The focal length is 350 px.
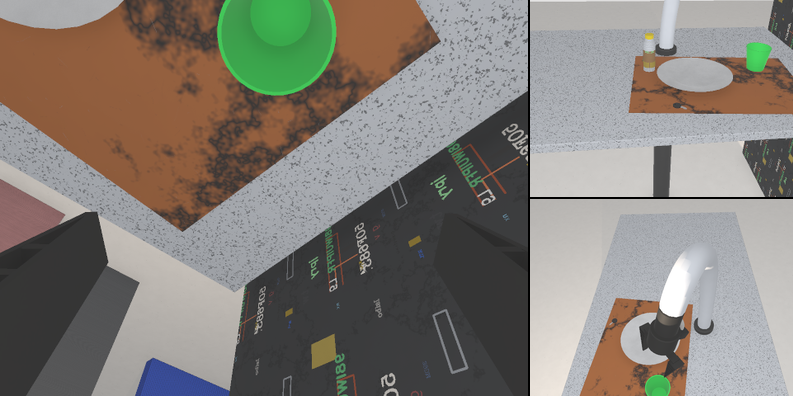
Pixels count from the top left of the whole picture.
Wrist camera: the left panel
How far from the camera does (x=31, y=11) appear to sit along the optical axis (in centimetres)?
33.6

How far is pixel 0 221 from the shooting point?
1531 mm

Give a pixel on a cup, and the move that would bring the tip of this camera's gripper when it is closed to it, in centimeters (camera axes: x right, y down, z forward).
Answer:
(276, 42), offset (1.1, -16.3, 24.6)

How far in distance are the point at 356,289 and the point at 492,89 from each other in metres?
0.26

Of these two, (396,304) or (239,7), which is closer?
(239,7)

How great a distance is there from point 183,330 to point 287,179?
2.18 metres

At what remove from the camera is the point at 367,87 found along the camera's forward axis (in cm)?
37.1

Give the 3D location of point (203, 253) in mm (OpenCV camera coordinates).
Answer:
(-96, 88, 561)

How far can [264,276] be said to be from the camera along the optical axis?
0.62 metres

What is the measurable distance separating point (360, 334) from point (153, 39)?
38.0cm

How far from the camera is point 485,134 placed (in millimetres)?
413

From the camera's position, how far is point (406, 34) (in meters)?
0.34

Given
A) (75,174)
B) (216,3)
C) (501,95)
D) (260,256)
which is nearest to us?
(216,3)

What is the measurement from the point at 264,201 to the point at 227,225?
0.07m

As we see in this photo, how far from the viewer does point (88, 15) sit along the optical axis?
0.33 meters

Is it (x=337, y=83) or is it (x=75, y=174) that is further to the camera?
(x=75, y=174)

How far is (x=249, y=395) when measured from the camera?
47.8 cm

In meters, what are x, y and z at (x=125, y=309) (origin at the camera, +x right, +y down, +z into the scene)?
(-0.747, 0.600, 1.905)
